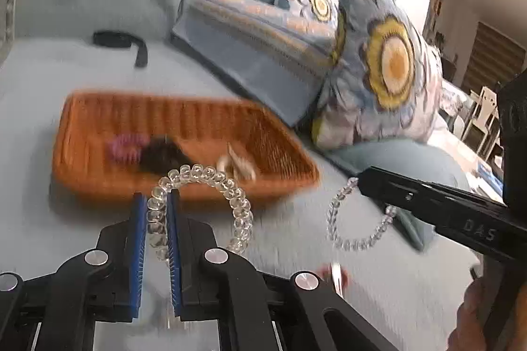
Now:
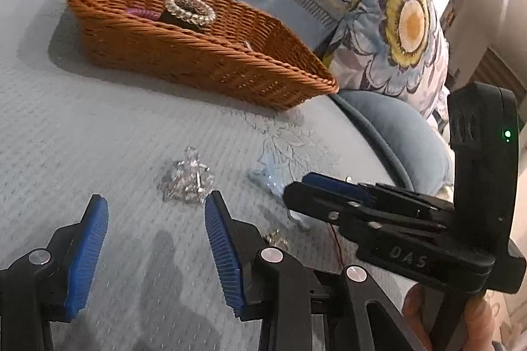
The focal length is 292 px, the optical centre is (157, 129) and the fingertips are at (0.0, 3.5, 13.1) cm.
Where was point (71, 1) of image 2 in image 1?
[55, 167]
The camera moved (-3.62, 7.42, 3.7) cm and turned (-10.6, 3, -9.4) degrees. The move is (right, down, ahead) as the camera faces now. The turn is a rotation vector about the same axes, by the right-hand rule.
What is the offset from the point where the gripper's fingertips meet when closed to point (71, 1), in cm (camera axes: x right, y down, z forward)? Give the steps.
In image 1: (55, 167)
Lens distortion: too large to triangulate
Depth ≈ 19.9 cm
Right of the camera ≈ -6.6 cm
Down from the camera ≈ -9.7 cm
Offset = (right, down, depth) - fingertips = (-6.6, -9.7, 19.9) - (0.0, 3.5, 13.1) = (-6.6, -13.2, 6.8) cm
Between the fingers? no
